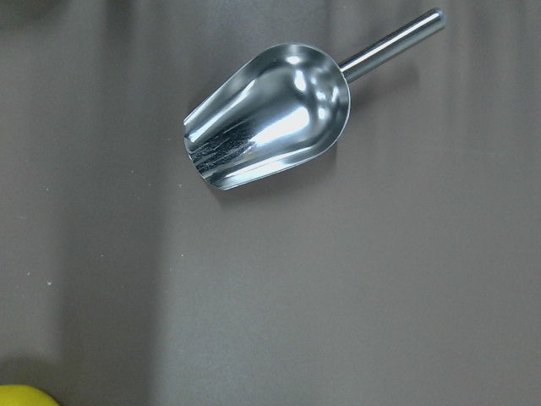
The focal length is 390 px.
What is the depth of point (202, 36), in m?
0.354
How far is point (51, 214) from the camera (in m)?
0.345
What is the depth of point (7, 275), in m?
0.342
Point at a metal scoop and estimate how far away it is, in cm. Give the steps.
Pixel: (270, 114)
Edges: (286, 44), (344, 127)
Apparent size = √((344 − 286)² + (127 − 44)²) = 101 px
Real size ≈ 8.4 cm
Distance = focal length × real size ÷ apparent size = 390 × 8.4 ÷ 101 = 32.4 cm
